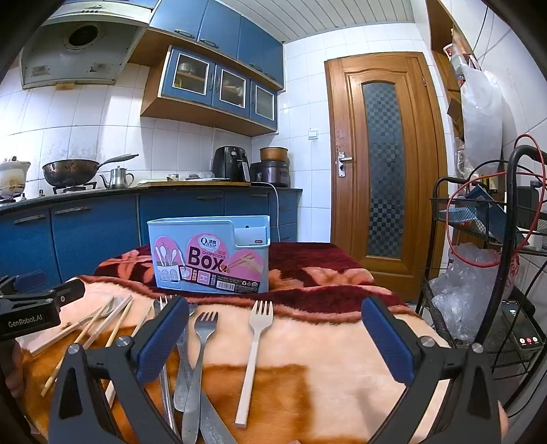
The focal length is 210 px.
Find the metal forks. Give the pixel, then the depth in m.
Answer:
(202,342), 0.173 m

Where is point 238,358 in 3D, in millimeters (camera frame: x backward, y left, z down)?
(-159, 31, 106)

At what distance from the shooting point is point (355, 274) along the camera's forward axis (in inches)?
13.97

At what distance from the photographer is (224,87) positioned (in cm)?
114.5

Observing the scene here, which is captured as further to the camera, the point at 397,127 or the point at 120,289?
the point at 397,127

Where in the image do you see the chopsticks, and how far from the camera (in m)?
[104,322], 0.171 m

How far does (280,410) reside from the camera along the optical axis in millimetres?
105

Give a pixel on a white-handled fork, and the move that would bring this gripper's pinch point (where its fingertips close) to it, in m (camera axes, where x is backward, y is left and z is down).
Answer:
[255, 348], offset (-0.041, 0.018, 0.065)

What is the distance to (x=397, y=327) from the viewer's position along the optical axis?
72 millimetres

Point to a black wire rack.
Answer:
(508, 227)

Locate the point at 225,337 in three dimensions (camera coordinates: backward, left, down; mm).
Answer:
(-189, 48, 100)

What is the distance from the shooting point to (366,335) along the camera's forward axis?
0.599 ft

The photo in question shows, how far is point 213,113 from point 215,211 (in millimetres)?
733

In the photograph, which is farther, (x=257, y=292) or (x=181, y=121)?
(x=181, y=121)

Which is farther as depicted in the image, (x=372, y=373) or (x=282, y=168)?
(x=282, y=168)

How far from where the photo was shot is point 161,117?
1.10m

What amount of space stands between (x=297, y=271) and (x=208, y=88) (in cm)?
130.2

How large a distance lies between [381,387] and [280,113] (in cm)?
195.4

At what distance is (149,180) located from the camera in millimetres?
1134

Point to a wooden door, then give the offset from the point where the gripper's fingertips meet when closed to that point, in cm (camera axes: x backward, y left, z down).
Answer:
(383,170), offset (-110.1, -73.6, -48.7)

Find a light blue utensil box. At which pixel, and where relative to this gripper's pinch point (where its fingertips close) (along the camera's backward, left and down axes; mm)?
(209, 252), offset (-152, 91, -15)

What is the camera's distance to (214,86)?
107.7cm

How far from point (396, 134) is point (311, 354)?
1485mm
